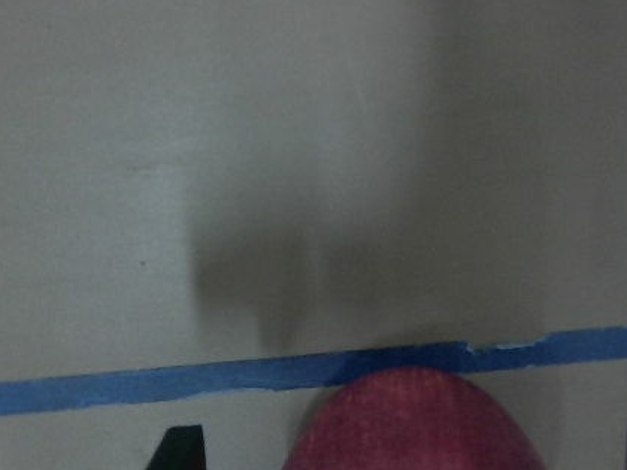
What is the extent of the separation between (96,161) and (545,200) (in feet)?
0.405

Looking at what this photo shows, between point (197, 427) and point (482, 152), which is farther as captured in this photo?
point (482, 152)

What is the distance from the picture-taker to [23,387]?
0.671 ft

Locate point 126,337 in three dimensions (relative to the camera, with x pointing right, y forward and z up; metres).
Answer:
(-0.052, 0.201, -0.029)

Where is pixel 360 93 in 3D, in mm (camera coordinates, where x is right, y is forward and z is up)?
(13, 184, 38)

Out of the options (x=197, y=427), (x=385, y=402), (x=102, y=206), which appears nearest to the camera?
(x=197, y=427)

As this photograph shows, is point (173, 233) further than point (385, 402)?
Yes

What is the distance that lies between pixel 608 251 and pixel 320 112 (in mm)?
90

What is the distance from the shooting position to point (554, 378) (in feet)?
0.655

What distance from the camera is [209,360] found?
0.201m

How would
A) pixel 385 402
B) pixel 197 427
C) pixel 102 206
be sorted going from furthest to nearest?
pixel 102 206, pixel 385 402, pixel 197 427

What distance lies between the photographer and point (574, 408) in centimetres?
20.1

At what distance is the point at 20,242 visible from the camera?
196mm

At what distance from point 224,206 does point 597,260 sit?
0.106 m

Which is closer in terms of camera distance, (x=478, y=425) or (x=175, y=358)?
(x=478, y=425)

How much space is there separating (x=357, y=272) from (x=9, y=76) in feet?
0.350

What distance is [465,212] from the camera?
19.0 cm

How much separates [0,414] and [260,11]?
0.444 feet

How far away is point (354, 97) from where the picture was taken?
185mm

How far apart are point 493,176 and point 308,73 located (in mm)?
58

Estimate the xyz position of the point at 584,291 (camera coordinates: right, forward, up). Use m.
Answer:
(0.077, 0.194, -0.016)

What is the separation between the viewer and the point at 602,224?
0.190 meters

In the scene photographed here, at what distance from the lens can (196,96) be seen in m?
0.186
